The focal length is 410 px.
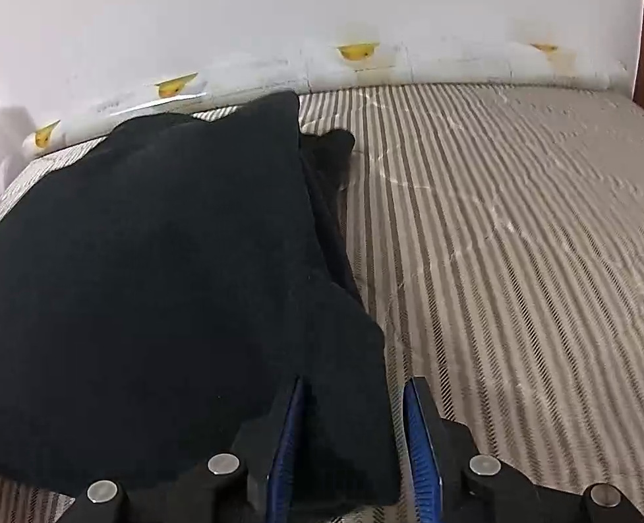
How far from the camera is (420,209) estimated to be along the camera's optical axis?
0.858 feet

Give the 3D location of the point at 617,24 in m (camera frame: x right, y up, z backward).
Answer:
(0.424, 0.365, -0.404)

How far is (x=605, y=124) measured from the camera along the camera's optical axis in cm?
34.3

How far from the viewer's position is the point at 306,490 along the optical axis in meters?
0.10

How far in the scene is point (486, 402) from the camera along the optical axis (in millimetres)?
152

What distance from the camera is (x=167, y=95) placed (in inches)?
20.02

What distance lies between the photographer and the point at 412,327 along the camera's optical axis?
0.19 meters

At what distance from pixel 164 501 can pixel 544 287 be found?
20.2cm

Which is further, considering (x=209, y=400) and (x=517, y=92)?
(x=517, y=92)

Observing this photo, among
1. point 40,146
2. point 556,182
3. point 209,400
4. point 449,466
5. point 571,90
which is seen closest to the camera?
point 449,466

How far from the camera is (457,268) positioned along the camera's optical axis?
0.705 ft

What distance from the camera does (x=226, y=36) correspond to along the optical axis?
0.49 meters

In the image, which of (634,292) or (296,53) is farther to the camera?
(296,53)

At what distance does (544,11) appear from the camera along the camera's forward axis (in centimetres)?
41.9

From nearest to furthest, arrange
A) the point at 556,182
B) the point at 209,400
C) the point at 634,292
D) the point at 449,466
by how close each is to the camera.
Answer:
the point at 449,466
the point at 209,400
the point at 634,292
the point at 556,182

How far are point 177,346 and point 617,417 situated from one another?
0.19 m

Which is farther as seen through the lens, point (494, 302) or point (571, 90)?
point (571, 90)

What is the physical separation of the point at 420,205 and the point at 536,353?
0.429 feet

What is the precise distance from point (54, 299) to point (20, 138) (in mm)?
642

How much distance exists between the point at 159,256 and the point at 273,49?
442 mm

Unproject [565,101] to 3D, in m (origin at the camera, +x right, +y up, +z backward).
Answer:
(0.279, 0.194, -0.387)

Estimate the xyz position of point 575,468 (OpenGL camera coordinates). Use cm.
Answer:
(10.4, -8.5, -12.8)

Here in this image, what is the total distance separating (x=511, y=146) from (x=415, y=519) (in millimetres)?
305
